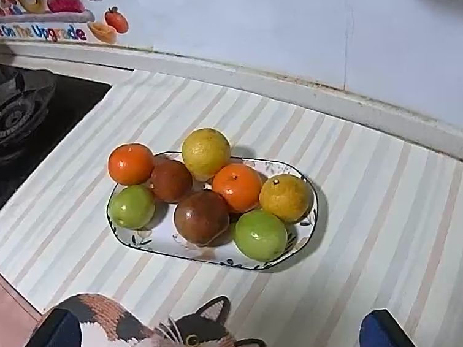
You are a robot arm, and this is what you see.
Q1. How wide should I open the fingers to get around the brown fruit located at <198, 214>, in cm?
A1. 6.3

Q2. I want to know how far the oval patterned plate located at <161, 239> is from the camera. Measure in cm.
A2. 47.9

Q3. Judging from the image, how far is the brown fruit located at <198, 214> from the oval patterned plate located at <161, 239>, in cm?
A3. 8.2

